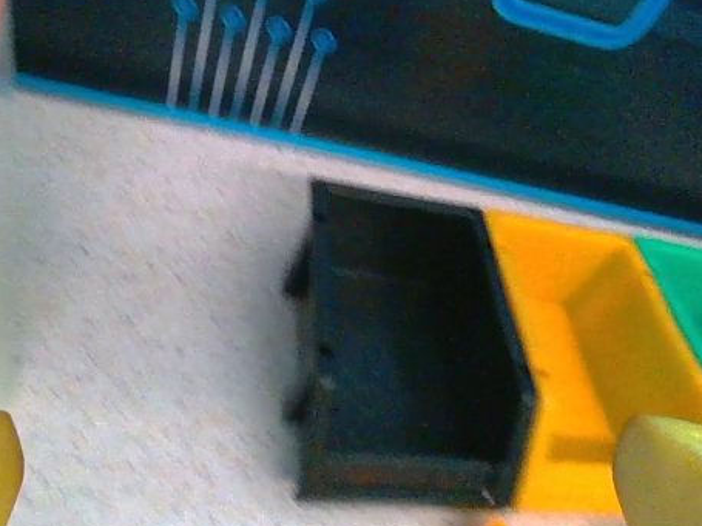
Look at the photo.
Quick one: depth of the spot at pixel [562, 168] (mm)? A rough figure will do.
=> 588 millimetres
What depth would a depth sensor at the camera report for the spot at pixel [283, 153] (mm)? A rough figure will do.
=> 497 millimetres
Distance of the spot at pixel [367, 70] from camera < 210 millimetres?
=> No
